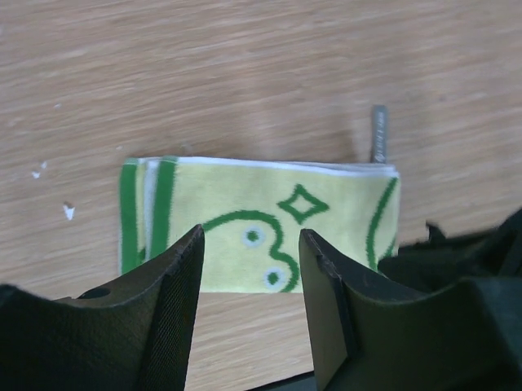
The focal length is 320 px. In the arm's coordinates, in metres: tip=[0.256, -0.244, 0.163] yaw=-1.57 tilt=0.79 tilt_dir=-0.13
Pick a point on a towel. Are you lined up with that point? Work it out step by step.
Towel: at (253, 207)
Where the gripper would land, going straight down: (235, 202)
Error right in the image ~ 0.016 m
Error up in the image ~ -0.004 m
Image right, in the arm's axes = (cos(yaw), sin(yaw)) = (cos(-1.57), sin(-1.57)) = (0.001, -1.000)
Image up, in the arm's axes = (-sin(yaw), cos(yaw)) = (1.000, 0.001)
Move = error right * image right + error up * image up = 0.016 * (0.001, -1.000) + (-0.004) * (1.000, 0.001) = (-0.004, -0.016) m
Goal = tip + move = (0.256, -0.244) + (-0.004, -0.016) = (0.252, -0.260) m
Length of the move = sqrt((-0.004)**2 + (-0.016)**2) = 0.016 m
Lined up (within 0.02 m)? 0.016 < 0.02, so yes
